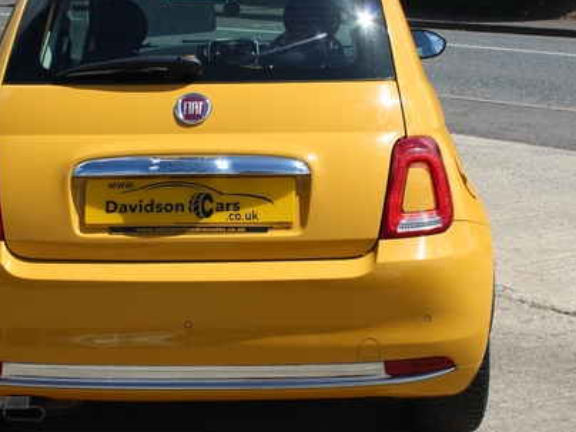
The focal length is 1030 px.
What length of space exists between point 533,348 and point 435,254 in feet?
5.10

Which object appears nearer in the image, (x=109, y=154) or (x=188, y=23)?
(x=109, y=154)

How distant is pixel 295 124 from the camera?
304 cm

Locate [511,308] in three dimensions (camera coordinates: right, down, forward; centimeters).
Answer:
(103, 43, 474)

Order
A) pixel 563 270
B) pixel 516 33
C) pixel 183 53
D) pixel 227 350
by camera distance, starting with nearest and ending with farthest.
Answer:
pixel 227 350
pixel 183 53
pixel 563 270
pixel 516 33

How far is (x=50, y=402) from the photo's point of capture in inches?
121

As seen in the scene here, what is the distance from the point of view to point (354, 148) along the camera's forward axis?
9.93ft

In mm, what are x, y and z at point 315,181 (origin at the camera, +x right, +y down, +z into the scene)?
(80, -99, 2970)

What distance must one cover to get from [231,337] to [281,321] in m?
0.15

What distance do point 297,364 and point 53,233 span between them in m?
0.79

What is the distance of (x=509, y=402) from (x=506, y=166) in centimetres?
409

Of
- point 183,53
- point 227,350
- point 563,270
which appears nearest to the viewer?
point 227,350

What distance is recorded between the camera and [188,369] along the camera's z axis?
2.91 metres

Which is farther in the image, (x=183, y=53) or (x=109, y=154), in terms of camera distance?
(x=183, y=53)

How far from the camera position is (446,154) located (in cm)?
317

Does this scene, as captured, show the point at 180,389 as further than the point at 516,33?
No

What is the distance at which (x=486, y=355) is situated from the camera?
3257 millimetres

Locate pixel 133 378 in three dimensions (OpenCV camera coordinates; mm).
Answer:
(-439, 461, 2919)

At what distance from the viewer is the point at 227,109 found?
3064 millimetres

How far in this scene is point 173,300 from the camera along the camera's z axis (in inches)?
113

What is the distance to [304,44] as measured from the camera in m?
3.37

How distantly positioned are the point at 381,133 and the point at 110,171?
0.81m

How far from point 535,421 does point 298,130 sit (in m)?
1.44
